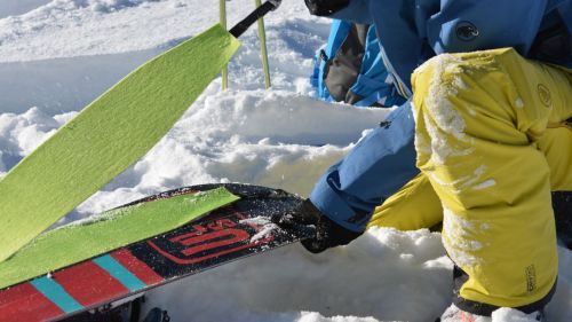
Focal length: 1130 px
How much further away from here is the backpack seen at x=354, y=68 than the blue sleeve seen at x=368, y=172? Answer in metres. A rough figure will do. Answer in a sentence. The distance from the camera to the backpack seen at x=354, y=68 minus the distance to the blue sleeve seen at x=368, y=172 comes out to 1.8m.
What is the true 3D distance from the jacket cuff seen at x=335, y=205 to the backpack seen at x=354, y=68? Answer in metres. A rough figure will do. Answer in a sentence. The backpack seen at x=354, y=68 lies at a distance from the jacket cuff seen at x=335, y=205 of about 1.8m.
please estimate depth for the jacket cuff seen at x=335, y=205
Answer in metres. A rough figure will do. Answer in a sentence. The z-distance from the camera to the jacket cuff seen at x=335, y=205 is 2.6m.
